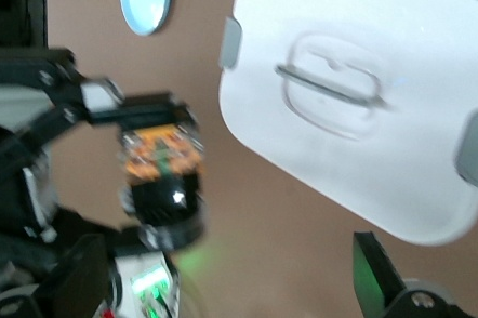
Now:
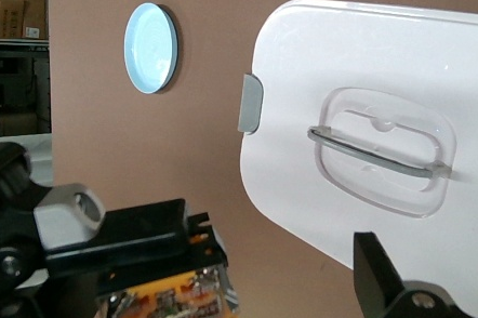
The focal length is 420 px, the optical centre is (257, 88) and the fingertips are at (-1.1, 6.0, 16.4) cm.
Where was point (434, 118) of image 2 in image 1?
[376, 61]
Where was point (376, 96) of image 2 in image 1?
[334, 41]
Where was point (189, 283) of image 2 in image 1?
[173, 134]
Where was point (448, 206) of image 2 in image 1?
[379, 131]
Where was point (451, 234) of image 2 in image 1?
[380, 153]
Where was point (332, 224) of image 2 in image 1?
[293, 147]
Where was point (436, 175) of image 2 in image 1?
[372, 106]
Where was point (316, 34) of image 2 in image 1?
out of view
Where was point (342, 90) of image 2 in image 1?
[307, 35]
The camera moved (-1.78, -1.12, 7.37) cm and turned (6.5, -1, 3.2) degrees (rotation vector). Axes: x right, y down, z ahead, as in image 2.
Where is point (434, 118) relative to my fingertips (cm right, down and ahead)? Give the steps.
Match in image 1: (376, 61)
Lens distortion: small
Corrected for the turn = (376, 61) rotated by (-6.5, 1, -3.2) degrees = (383, 102)
Shift in x = 383 - 434 = -51 px
Pixels from centre = 383 - 257 = 126 px
Depth = (focal length · move right - pixels from centre · move ahead) / shift = (420 · (-1.78) - 126 · 7.37) / (-51) = (-747.6 - 928.62) / (-51) = -1676.22 / (-51) = 32.9 cm
Right of the camera = (x - centre x) · depth / focal length = (434 - 257) · 32.9 / 420 = 13.9 cm
Down from the camera = (y - centre y) · depth / focal length = (118 - 88) · 32.9 / 420 = 2.4 cm
From the fingertips = (right, down, depth) - fingertips = (13.9, 2.4, 32.9) - (-1.1, 6.0, 16.4) = (15.0, -3.6, 16.5) cm
Between the fingers? no
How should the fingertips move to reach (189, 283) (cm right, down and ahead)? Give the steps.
Match in image 1: (173, 134)
Lens distortion: small
Corrected for the turn = (173, 134) rotated by (-6.5, 1, -3.2) degrees = (183, 187)
Shift in y = 187 - 283 = -96 px
Pixels from centre = 187 - 88 = 99 px
Depth = (focal length · move down - pixels from centre · move ahead) / shift = (420 · (-1.12) - 99 · 7.37) / (-96) = (-470.4 - 729.63) / (-96) = -1200.03 / (-96) = 12.5 cm
Right of the camera = (x - centre x) · depth / focal length = (189 - 257) · 12.5 / 420 = -2.0 cm
Down from the camera = (y - centre y) · depth / focal length = (283 - 88) · 12.5 / 420 = 5.8 cm
From the fingertips = (right, down, depth) - fingertips = (-2.0, 5.8, 12.5) - (-1.1, 6.0, 16.4) = (-0.9, -0.2, -3.9) cm
Between the fingers? maybe
